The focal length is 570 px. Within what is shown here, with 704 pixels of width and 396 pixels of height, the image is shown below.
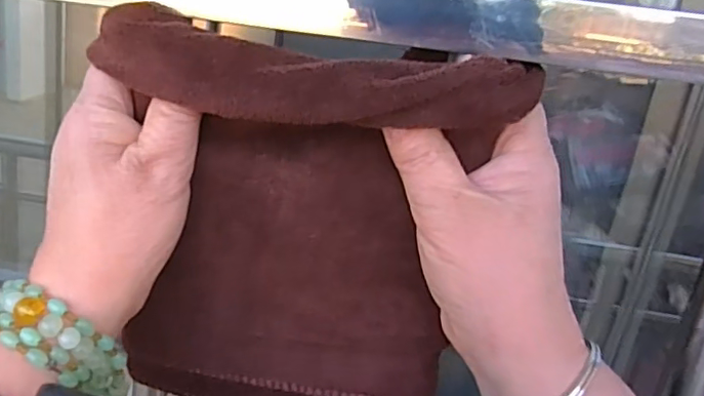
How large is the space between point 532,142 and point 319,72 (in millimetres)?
92

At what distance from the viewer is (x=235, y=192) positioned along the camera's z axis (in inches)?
9.56

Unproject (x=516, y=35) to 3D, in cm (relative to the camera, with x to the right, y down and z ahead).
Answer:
(6.2, -6.2, 22.5)

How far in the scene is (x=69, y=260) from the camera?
0.209m

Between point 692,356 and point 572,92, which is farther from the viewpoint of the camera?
point 572,92

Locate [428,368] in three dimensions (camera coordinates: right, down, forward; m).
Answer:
(0.035, 0.079, 0.278)

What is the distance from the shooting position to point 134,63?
0.215 metres

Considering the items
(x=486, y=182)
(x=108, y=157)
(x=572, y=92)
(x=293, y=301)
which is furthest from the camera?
(x=572, y=92)

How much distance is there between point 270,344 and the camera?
0.267m

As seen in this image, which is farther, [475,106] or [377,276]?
[377,276]

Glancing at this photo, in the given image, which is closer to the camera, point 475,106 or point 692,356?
point 475,106

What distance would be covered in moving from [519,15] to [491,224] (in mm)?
79

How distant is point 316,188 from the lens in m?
0.241

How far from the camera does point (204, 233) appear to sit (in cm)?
24.8

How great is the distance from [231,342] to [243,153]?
0.092 meters

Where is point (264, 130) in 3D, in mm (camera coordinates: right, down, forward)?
(-37, -28, 238)

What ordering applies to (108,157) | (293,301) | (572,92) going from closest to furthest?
(108,157), (293,301), (572,92)

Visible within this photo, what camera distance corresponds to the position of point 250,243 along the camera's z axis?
0.815 ft

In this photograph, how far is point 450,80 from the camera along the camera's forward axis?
21.1cm

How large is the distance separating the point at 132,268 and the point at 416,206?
115 mm

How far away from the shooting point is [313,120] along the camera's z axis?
0.211 meters

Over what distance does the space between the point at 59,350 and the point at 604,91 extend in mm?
390

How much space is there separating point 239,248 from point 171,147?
0.183ft
